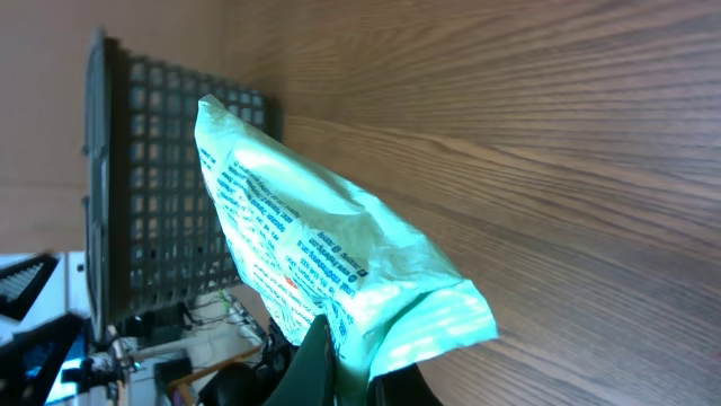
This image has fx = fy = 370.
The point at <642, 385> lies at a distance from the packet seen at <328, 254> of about 299 mm.
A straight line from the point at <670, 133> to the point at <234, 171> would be 289 mm long.
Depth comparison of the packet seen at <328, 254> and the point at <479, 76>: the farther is the point at <479, 76>.
